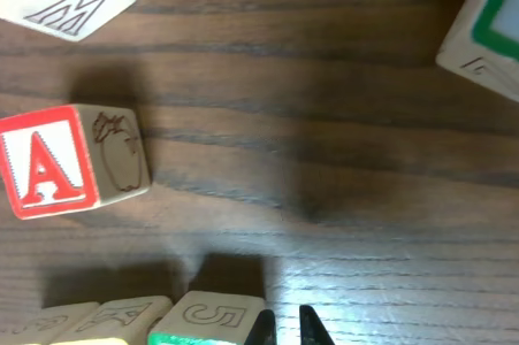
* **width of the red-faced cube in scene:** 29 millimeters
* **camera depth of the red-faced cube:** 103 millimeters
